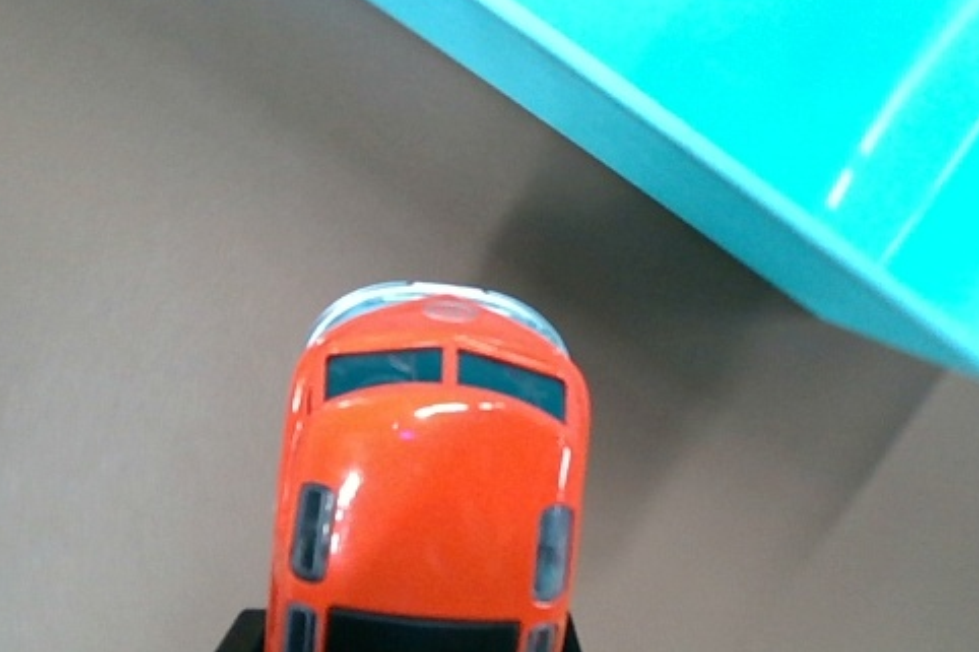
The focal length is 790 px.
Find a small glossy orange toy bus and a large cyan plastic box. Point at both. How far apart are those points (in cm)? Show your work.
Small glossy orange toy bus: at (439, 405), depth ≈ 10.5 cm
Large cyan plastic box: at (845, 70), depth ≈ 25.0 cm
Difference across the image ≈ 16.1 cm
Depth difference = 25.0 - 10.5 = 14.5 cm
Total distance = √(difference across the image² + depth difference²) = √(16.1² + 14.5²) = 21.7 cm
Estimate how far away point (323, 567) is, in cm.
10.6
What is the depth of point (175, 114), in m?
0.242
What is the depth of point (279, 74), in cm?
24.3
